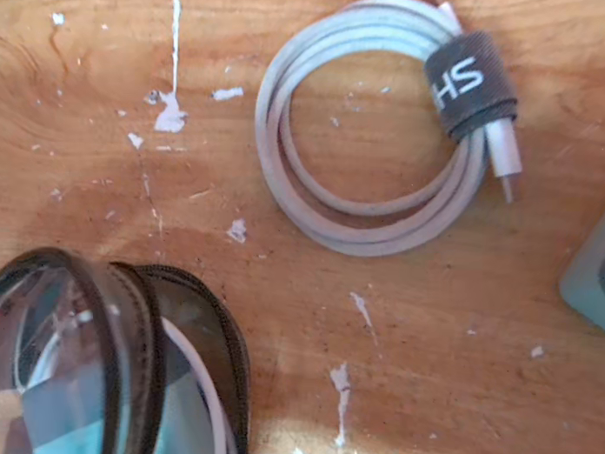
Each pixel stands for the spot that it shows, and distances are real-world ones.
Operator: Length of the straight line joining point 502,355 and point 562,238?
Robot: I get 3.5 cm.
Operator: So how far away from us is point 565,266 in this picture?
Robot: Roughly 17.7 cm from the viewpoint.
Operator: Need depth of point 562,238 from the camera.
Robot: Roughly 17.8 cm.
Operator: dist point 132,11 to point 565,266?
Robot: About 15.8 cm, straight-line.
